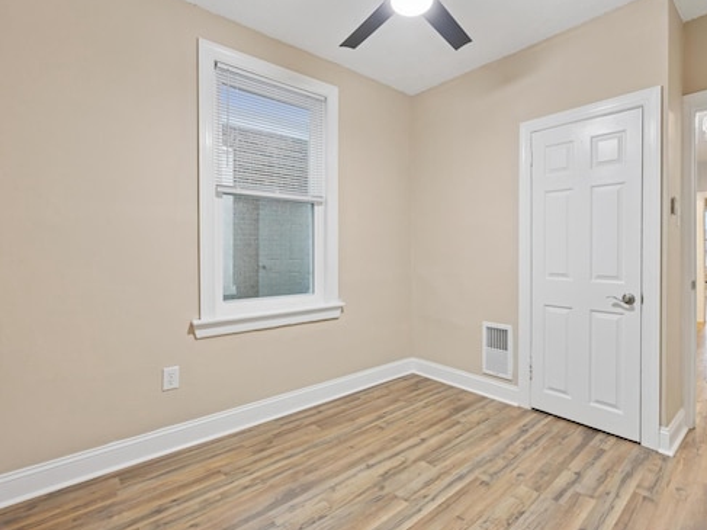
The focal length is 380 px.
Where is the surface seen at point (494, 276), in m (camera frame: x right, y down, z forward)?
(1.22, 0.10, 3.10)

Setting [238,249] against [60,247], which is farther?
[238,249]

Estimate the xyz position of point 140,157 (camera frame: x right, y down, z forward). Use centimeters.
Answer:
(-124, -64, 236)

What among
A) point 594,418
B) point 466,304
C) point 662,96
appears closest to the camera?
point 662,96

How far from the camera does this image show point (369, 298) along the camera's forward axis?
11.6ft

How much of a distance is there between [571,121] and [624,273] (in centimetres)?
113

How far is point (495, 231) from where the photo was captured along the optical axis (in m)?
3.08

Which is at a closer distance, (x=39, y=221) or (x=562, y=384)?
(x=39, y=221)

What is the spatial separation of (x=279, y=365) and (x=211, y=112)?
72.6 inches

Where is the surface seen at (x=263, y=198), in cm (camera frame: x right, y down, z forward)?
(-65, -50, 290)

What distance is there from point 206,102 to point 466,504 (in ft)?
9.23

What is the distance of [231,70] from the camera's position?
2697 millimetres

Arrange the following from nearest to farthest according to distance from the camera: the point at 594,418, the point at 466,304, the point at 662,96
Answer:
the point at 662,96 < the point at 594,418 < the point at 466,304

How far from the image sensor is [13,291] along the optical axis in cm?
206

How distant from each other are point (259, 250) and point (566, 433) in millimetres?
2542

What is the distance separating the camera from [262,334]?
2857mm

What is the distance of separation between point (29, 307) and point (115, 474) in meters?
1.01

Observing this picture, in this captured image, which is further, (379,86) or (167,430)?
(379,86)

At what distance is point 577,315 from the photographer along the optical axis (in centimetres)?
254

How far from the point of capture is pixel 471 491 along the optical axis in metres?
1.92

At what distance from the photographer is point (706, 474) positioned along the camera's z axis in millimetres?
1901

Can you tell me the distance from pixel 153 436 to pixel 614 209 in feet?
10.6

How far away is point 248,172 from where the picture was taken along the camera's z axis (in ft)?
9.24
